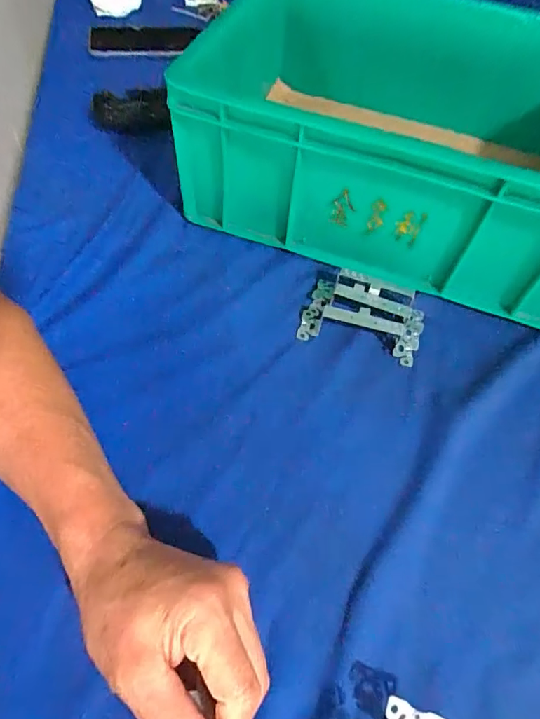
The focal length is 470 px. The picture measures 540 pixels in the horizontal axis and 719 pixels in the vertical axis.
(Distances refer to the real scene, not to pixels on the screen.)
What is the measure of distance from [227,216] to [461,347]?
26.6cm

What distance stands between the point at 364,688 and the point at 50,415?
26.1 centimetres

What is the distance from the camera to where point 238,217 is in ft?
1.580

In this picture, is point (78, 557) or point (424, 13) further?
point (424, 13)

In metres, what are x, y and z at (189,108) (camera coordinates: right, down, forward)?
(-0.065, -0.203, 0.378)

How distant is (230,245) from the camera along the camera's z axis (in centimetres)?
47.7

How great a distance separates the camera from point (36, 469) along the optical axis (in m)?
0.288

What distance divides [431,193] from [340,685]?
358 mm

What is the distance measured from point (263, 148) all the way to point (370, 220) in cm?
11.5

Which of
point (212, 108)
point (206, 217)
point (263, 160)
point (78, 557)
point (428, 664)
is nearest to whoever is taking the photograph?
point (78, 557)

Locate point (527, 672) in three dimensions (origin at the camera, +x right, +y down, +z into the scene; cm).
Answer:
(16.4, 20.0, 29.8)

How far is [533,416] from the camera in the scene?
1.307 feet

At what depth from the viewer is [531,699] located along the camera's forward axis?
0.290m

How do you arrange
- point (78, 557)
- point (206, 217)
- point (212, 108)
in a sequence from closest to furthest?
point (78, 557) → point (212, 108) → point (206, 217)

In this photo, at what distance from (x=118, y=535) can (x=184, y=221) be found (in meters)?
0.331

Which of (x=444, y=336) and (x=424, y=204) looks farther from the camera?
(x=444, y=336)

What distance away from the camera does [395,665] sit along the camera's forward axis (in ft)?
0.959

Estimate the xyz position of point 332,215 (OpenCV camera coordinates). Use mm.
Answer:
(59, -135, 438)

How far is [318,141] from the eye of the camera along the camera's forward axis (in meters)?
0.374

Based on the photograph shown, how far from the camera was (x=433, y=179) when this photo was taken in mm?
365

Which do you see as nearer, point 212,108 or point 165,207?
point 212,108

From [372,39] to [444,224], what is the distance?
35.3cm

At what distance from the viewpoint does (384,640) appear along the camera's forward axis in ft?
0.983
